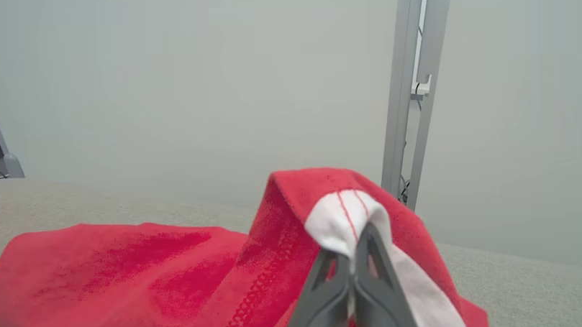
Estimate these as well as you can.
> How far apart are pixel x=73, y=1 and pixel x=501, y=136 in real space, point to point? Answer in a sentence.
The distance is about 31 inches.
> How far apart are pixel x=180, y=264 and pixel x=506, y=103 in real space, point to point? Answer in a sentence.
The distance is about 20 inches.
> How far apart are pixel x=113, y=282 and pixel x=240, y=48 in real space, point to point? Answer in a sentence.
The distance is about 20 inches.
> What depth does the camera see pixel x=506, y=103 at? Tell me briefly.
Roughly 20 inches.
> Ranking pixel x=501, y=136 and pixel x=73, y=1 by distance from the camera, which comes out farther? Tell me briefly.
Looks like pixel x=73, y=1.
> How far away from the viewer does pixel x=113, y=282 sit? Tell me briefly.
Looks like 7 inches.
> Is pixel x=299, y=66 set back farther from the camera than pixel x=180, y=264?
yes
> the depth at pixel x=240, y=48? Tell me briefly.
Looks like 25 inches.
